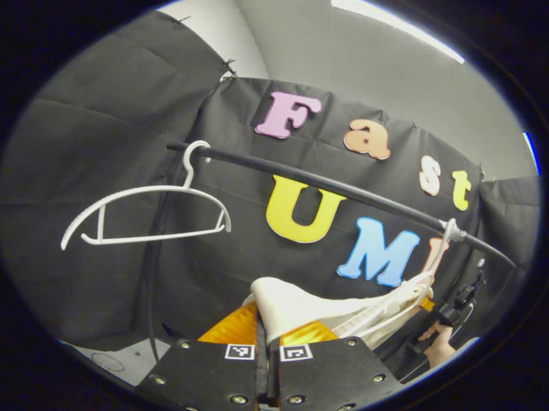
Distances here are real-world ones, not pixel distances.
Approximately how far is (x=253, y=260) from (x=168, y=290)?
576mm

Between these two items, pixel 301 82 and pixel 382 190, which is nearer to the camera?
pixel 382 190

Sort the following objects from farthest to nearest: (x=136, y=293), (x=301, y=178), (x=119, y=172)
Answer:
1. (x=136, y=293)
2. (x=119, y=172)
3. (x=301, y=178)

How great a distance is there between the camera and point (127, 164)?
1.914 ft

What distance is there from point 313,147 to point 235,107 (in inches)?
20.21

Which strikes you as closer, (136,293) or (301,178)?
(301,178)

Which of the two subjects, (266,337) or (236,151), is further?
(236,151)

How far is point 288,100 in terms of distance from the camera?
2.793 ft

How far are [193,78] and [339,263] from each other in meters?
1.29

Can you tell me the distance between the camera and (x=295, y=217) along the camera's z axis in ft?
2.59

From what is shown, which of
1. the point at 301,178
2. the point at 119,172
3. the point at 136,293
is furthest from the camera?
the point at 136,293

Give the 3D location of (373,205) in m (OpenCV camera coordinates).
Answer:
(0.135, -0.001, 0.224)

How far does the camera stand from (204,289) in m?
0.80

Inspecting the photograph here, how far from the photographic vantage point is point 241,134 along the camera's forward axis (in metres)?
0.87

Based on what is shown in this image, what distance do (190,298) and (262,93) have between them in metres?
1.38

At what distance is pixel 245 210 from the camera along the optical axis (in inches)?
31.81

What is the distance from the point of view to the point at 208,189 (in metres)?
0.82

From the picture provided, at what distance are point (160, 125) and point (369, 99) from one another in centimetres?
250.2

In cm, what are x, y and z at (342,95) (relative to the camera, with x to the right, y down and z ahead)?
(39.8, -72.0, 82.1)

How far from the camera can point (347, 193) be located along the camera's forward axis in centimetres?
23.2

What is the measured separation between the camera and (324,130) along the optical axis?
32.00 inches

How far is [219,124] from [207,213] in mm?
531

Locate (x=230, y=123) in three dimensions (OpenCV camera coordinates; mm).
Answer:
(-228, -502, 863)
